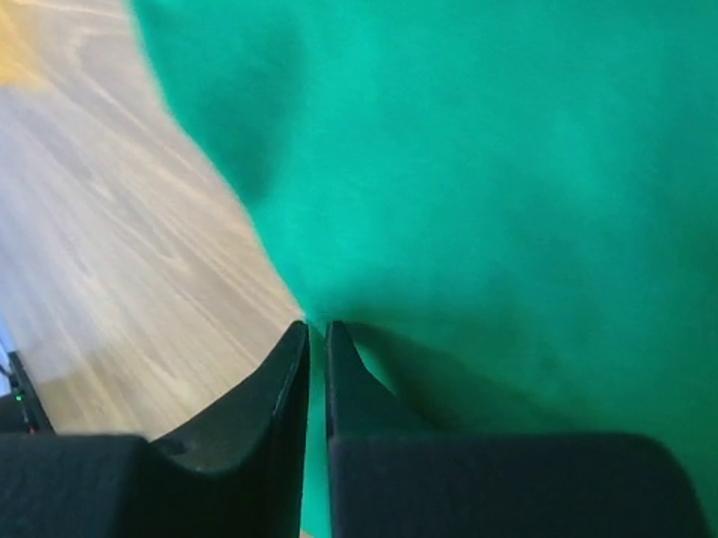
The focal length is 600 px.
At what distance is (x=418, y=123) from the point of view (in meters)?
0.120

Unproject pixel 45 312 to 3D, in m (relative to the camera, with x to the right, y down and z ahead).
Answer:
(-0.303, 0.042, 0.561)

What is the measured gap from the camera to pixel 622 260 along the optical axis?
0.320ft

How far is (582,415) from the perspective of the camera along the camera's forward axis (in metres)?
0.108

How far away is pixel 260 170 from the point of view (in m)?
0.155

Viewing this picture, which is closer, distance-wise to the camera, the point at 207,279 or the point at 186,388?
the point at 207,279

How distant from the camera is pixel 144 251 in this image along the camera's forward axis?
30.7 cm

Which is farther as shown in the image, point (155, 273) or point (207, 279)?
point (155, 273)

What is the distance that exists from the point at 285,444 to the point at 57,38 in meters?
0.353

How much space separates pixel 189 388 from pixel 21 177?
33.1 cm

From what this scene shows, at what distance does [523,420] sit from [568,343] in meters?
0.021

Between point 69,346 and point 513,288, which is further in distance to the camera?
point 69,346

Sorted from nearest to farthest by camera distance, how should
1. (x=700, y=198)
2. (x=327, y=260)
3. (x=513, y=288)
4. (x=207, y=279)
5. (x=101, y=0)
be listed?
(x=700, y=198) < (x=513, y=288) < (x=327, y=260) < (x=207, y=279) < (x=101, y=0)

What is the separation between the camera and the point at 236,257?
0.229 meters

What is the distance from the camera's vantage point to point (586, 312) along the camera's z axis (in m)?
0.104

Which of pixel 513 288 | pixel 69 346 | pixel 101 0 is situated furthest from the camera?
pixel 69 346

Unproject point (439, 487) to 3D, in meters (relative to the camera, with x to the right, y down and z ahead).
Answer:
(0.004, 0.012, 0.033)

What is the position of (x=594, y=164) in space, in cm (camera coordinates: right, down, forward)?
(3.9, -1.7, 9.8)

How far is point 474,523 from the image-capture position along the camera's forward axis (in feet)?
0.103

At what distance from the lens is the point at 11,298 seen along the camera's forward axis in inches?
28.17

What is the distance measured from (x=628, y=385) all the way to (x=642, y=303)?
1.4cm

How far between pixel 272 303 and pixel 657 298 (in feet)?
0.476

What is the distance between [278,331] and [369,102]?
4.40 inches
